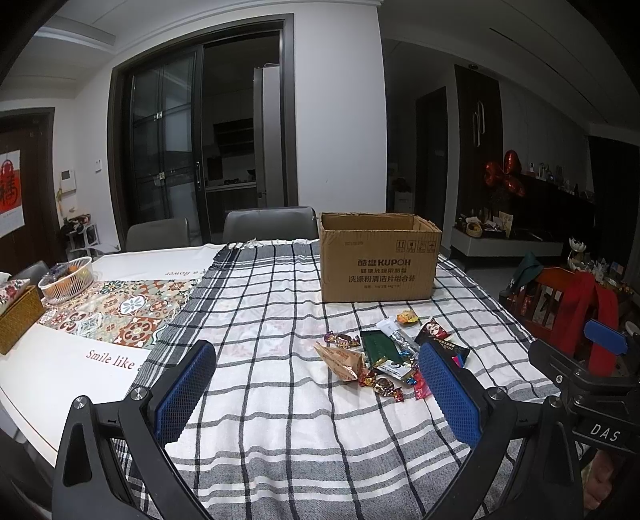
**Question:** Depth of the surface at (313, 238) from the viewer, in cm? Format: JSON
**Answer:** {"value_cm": 91.8}

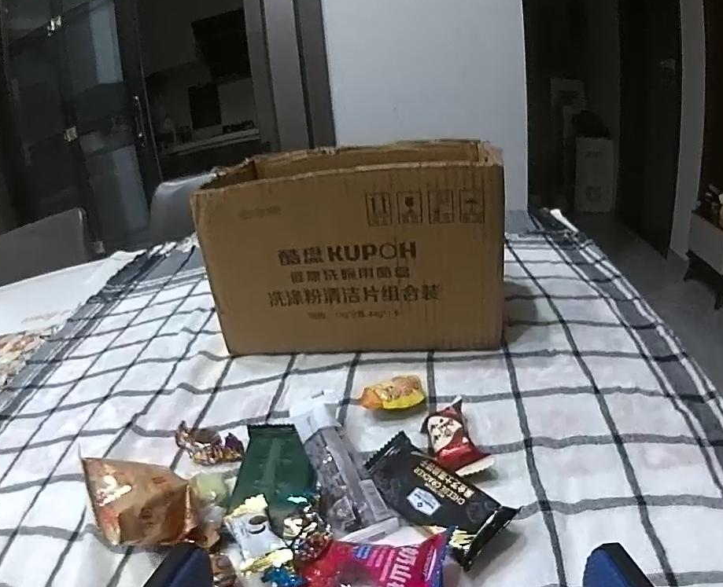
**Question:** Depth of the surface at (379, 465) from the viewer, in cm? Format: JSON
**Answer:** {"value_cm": 25.9}

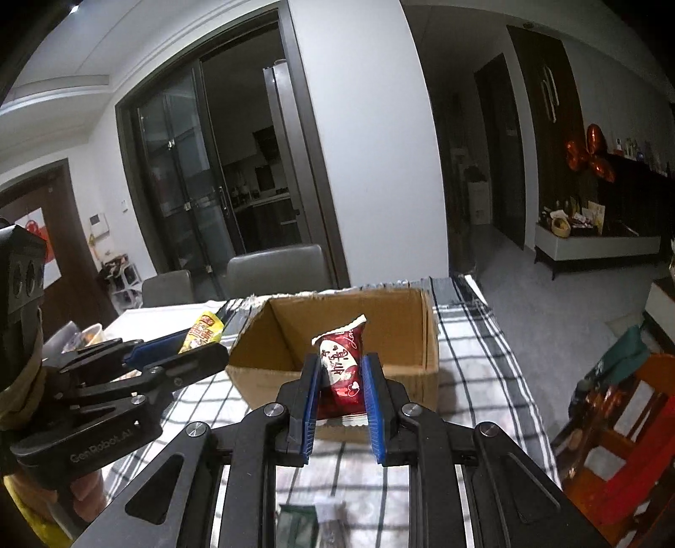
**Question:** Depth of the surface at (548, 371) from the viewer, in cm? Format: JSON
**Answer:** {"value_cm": 101.9}

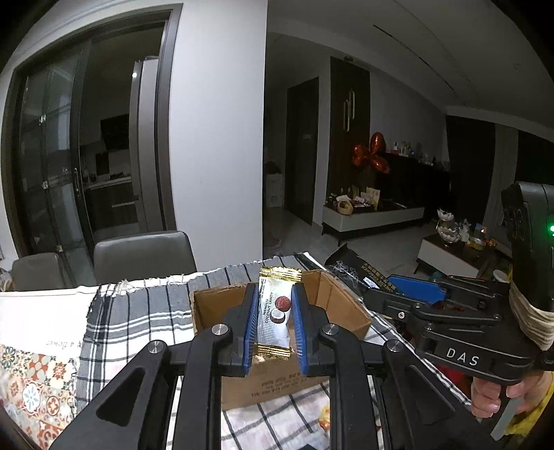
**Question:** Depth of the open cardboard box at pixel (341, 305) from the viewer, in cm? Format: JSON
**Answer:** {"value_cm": 32.9}

